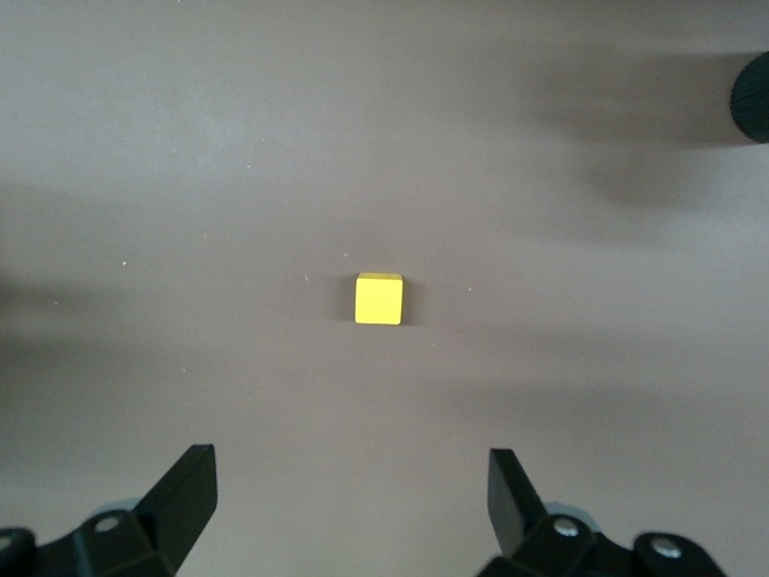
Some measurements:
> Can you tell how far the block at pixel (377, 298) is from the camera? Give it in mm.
approx. 500 millimeters
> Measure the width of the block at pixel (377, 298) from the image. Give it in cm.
approx. 5.4 centimeters
